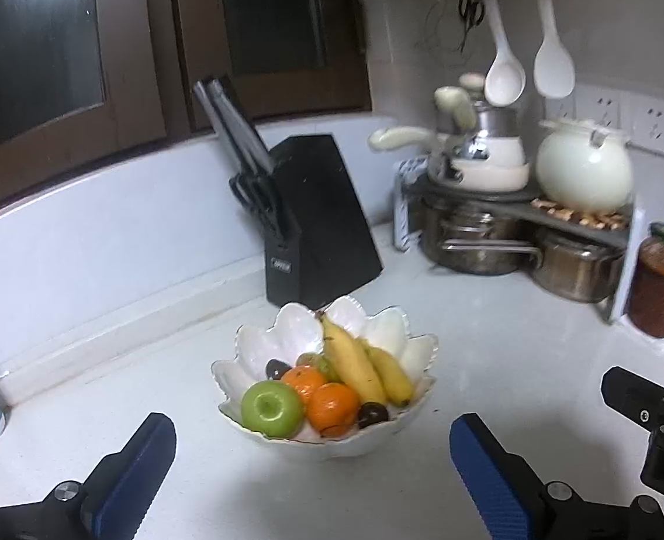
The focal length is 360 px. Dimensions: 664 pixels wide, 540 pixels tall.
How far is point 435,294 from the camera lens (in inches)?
19.95

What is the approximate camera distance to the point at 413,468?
0.828 ft

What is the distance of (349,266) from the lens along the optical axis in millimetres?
510

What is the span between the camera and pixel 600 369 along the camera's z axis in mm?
320

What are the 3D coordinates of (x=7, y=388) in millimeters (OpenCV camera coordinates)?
(-452, 147, 325)

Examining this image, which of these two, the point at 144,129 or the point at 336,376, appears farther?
the point at 144,129

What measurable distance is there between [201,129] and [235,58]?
131mm

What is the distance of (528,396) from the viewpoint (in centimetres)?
30.7

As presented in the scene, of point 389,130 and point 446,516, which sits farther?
point 389,130

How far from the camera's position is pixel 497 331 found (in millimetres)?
411

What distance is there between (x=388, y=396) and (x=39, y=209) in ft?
1.472

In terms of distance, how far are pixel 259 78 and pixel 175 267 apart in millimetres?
330

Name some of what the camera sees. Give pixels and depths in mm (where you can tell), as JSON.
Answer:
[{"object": "black knife block", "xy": [317, 219], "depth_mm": 445}, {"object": "jar", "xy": [662, 280]}, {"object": "green apple", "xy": [272, 407], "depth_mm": 258}, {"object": "white petal-shaped bowl", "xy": [253, 344], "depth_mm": 348}, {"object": "white kettle", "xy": [583, 169], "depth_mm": 383}]

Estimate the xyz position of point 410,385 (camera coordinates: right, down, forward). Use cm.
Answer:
(6.7, 9.5, 28.6)

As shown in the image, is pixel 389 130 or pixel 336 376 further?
pixel 389 130

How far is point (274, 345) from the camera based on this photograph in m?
0.362

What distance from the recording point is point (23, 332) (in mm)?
344

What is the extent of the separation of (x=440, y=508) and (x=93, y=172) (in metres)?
0.519
